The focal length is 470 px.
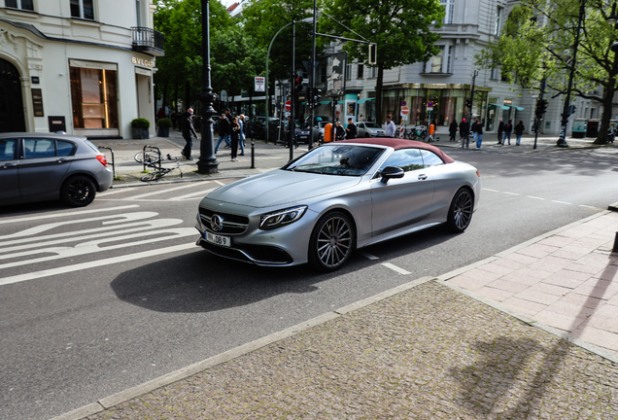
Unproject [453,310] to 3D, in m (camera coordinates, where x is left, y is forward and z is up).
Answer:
(-1.34, 4.39, -0.93)

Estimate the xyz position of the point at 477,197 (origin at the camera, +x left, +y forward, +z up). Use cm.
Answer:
(-283, 794, 20)

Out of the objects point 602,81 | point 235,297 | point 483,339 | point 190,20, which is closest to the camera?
point 483,339

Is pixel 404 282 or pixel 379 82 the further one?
pixel 379 82

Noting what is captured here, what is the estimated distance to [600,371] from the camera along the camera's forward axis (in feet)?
11.0

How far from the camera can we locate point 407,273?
225 inches

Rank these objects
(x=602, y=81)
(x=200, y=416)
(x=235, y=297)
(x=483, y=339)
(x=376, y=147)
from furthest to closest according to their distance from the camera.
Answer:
(x=602, y=81), (x=376, y=147), (x=235, y=297), (x=483, y=339), (x=200, y=416)

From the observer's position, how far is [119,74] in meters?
25.1

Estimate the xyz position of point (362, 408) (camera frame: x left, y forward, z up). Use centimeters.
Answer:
(-33, 291, -122)

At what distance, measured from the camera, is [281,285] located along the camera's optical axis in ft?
17.3

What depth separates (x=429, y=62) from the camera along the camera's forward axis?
4291cm

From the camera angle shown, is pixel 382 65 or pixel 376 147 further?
pixel 382 65

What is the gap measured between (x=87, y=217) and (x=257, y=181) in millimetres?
4383

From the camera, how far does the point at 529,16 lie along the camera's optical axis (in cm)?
3791

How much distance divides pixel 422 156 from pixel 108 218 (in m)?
5.67

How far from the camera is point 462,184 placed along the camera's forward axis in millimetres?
7496

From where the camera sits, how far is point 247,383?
3.16 metres

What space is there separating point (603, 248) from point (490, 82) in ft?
144

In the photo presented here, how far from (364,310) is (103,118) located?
2463 cm

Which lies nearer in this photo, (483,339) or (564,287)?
(483,339)

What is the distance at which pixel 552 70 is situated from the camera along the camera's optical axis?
33.7m

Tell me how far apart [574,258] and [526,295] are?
191cm

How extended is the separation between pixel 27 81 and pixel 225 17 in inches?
1178
